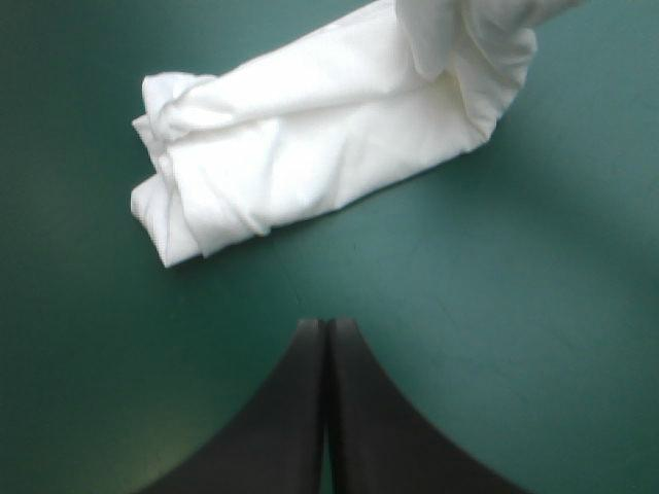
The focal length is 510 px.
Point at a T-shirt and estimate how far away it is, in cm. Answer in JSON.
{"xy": [320, 144], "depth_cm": 35.3}
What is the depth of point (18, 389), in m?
0.355
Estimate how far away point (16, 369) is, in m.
0.358
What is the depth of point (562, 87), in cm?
36.7
